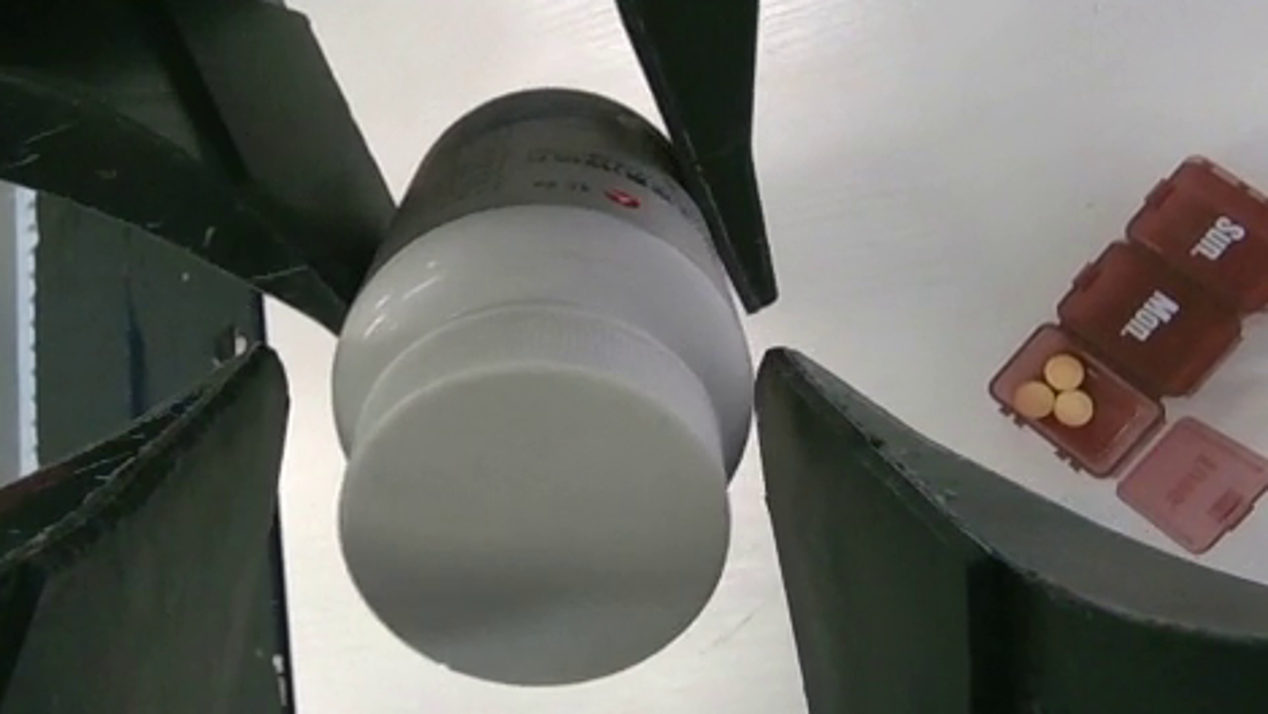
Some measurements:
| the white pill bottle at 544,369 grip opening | 4.8 centimetres |
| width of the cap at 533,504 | 3.7 centimetres |
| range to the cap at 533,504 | 10.2 centimetres |
